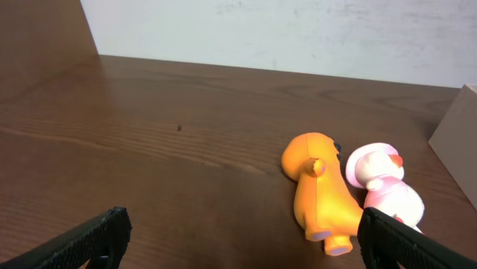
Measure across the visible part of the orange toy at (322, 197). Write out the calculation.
Physical span ~ 13.3 cm
Edge pixels: (300, 135), (343, 253)
Apparent span = sqrt((343 - 300)**2 + (253 - 135)**2) = 126 px
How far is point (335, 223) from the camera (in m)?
0.22
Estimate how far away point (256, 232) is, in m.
0.26
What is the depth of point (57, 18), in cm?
55.3
